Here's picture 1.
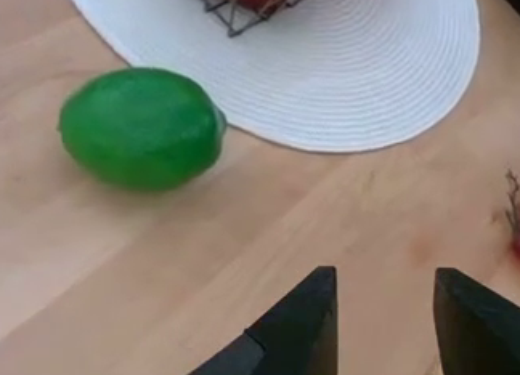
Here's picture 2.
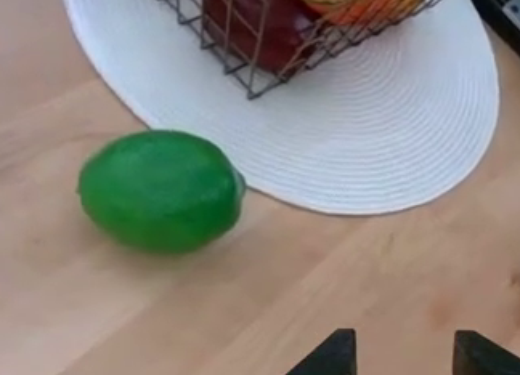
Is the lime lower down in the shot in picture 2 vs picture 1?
yes
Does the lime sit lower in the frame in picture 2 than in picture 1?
yes
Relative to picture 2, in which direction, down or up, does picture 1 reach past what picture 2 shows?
down
